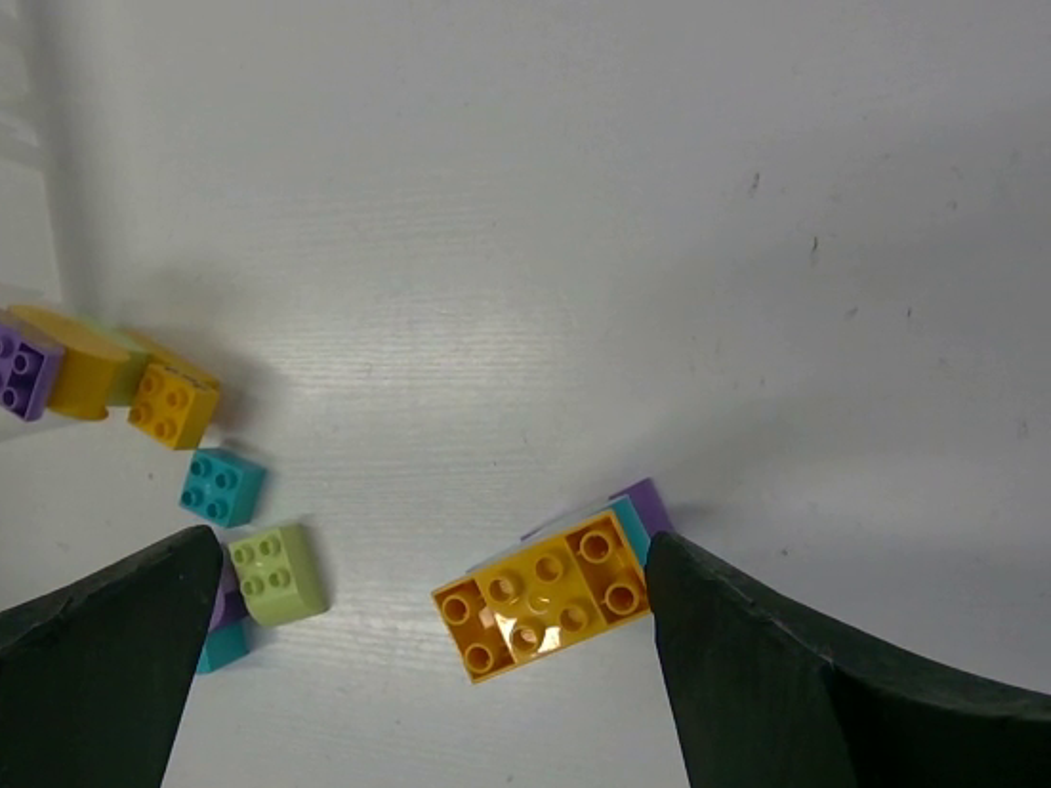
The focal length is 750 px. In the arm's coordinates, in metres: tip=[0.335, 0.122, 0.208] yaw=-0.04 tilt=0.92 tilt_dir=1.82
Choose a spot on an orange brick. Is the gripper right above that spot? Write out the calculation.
Orange brick: at (540, 596)
Spot straight below the gripper: (600, 493)
Offset right in the image ≈ 0.003 m
Offset up in the image ≈ -0.024 m
Image right, in the arm's axes = (cos(yaw), sin(yaw)) = (cos(-0.04), sin(-0.04)) = (0.999, -0.040)
Image up, in the arm's axes = (-sin(yaw), cos(yaw)) = (0.040, 0.999)
Move = offset right × image right + offset up × image up = 0.003 × (0.999, -0.040) + (-0.024) × (0.040, 0.999) = (0.002, -0.024) m
Target = tip + move = (0.335, 0.122) + (0.002, -0.024) = (0.337, 0.098) m
Distance to move = √(0.002² + (-0.024)²) = 0.024 m
Lined up (within 0.02 m)? 0.024 ≥ 0.02, so no
